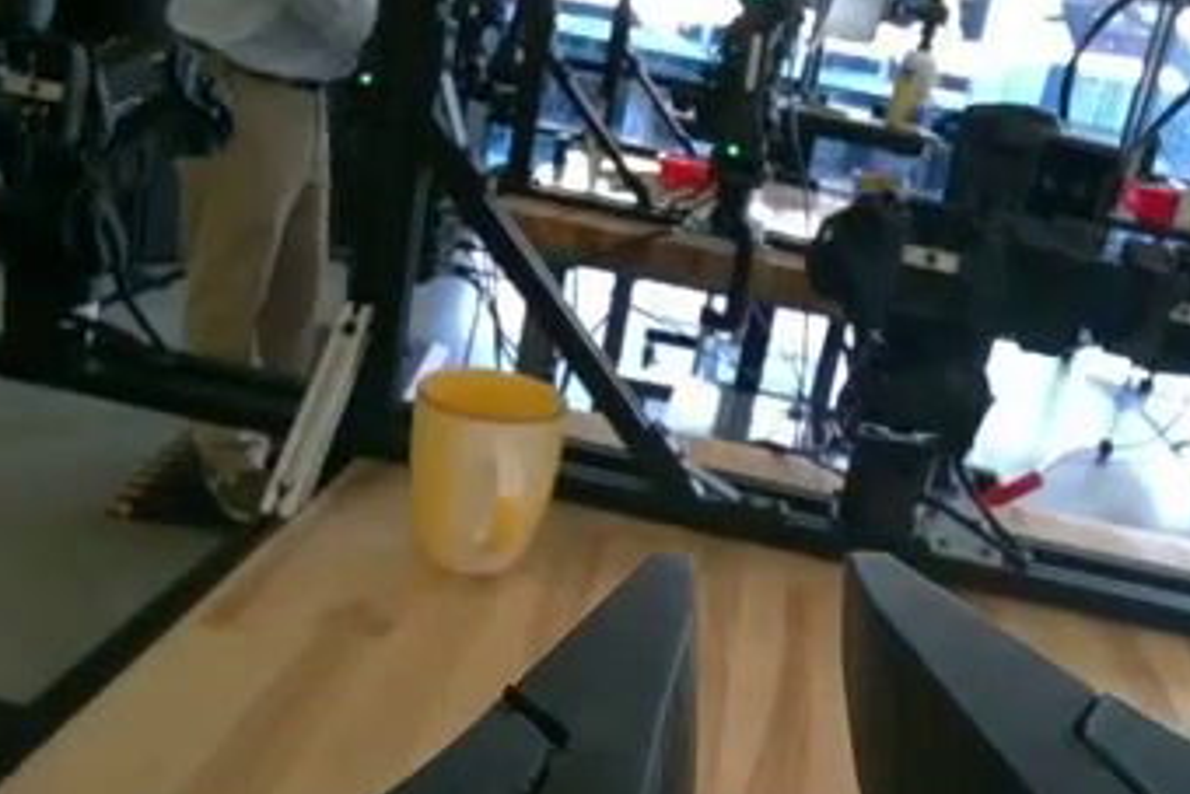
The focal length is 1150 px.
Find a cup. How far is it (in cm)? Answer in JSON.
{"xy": [488, 414], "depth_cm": 66.5}
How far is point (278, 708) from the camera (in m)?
0.513
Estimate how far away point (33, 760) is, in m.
0.452
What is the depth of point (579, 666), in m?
0.080
